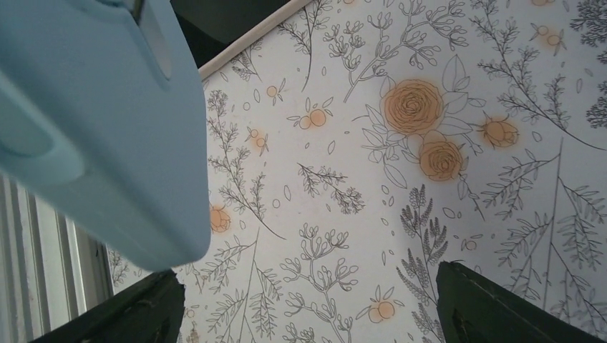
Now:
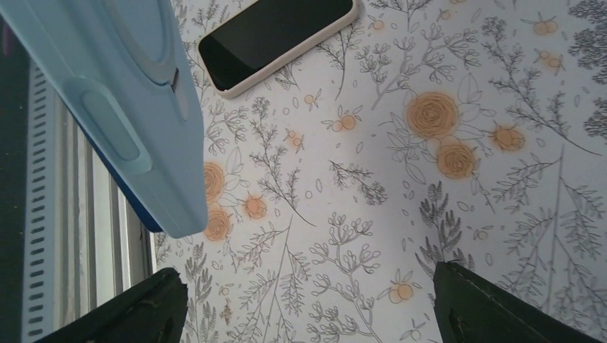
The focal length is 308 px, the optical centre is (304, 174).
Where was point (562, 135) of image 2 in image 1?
[561, 127]
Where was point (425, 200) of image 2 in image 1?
[407, 207]
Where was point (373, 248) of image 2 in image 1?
[350, 262]
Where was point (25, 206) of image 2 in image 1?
out of view
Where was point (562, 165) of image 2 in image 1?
[560, 162]
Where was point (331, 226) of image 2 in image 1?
[302, 238]
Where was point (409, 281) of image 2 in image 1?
[390, 298]
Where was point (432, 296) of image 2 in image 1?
[416, 314]
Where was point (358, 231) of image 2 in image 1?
[333, 243]
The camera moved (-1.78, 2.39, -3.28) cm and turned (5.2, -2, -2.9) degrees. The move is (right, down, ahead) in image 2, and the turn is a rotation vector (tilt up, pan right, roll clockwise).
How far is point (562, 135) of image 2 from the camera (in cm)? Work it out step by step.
In image 1: (561, 127)
Lens distortion: small
With the camera's turn undone = (561, 127) rotated by (-5.2, 2, 2.9) degrees = (579, 168)
Disparity in y = 168 - 135 = 33 px
Pixels from centre = 168 - 174 = -6 px
Depth = (focal length * move down - pixels from centre * move ahead) / disparity = (308 * 2.39 - (-6) * (-3.28)) / 33 = (736.12 - 19.68) / 33 = 716.44 / 33 = 21.7 cm
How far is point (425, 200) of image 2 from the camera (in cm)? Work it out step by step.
In image 1: (407, 207)
Lens distortion: small
With the camera's turn undone = (407, 207) rotated by (-5.2, 2, 2.9) degrees = (418, 242)
Disparity in y = 242 - 200 = 42 px
Pixels from centre = 242 - 174 = 68 px
Depth = (focal length * move down - pixels from centre * move ahead) / disparity = (308 * 2.39 - 68 * (-3.28)) / 42 = (736.12 - (-223.04)) / 42 = 959.16 / 42 = 22.8 cm
